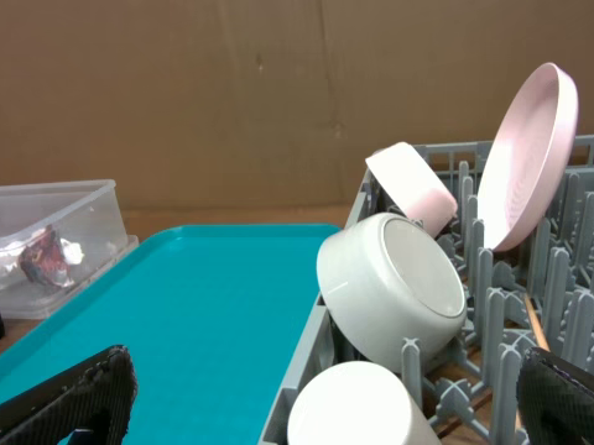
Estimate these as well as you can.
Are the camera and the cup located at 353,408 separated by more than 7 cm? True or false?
true
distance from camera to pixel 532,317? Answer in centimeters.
32.5 cm
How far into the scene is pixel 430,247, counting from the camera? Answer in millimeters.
303 mm
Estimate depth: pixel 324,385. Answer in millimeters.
189 mm
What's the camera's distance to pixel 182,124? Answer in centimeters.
67.9 cm
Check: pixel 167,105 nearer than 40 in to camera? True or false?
true
